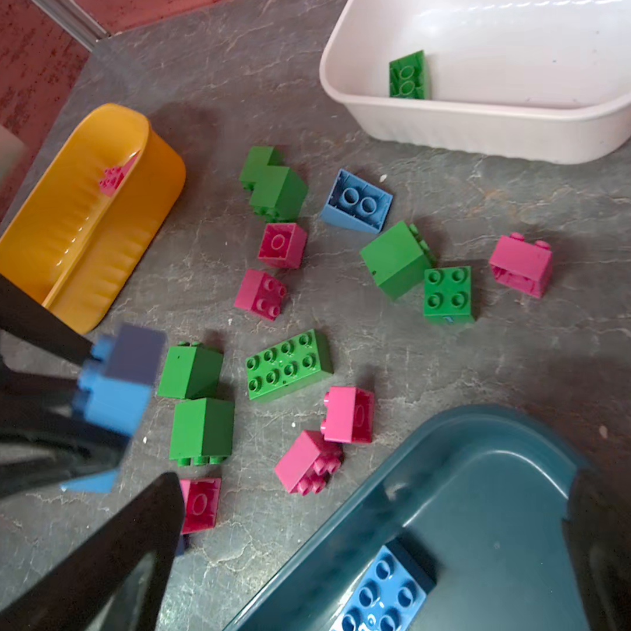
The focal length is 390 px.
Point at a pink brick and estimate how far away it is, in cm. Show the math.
Position in the image: (311, 459)
Edge pixels: (289, 450), (325, 477)
Size in the image = √((325 - 289)² + (477 - 450)²) = 45 px
Actual size ≈ 2.8 cm
Depth = focal length × actual size / size in the image = 390 × 2.8 / 45 = 24.3 cm
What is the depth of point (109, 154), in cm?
49.9
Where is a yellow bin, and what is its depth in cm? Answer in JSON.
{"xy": [93, 253], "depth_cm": 38.8}
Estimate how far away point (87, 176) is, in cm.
49.3
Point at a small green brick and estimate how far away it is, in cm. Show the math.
Position in the image: (288, 367)
Edge pixels: (247, 385), (328, 349)
Size in the image = √((328 - 247)² + (385 - 349)²) = 89 px
Actual size ≈ 6.8 cm
Depth = focal length × actual size / size in the image = 390 × 6.8 / 89 = 29.8 cm
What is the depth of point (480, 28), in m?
0.347
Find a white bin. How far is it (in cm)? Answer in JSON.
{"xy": [547, 23], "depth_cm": 32.1}
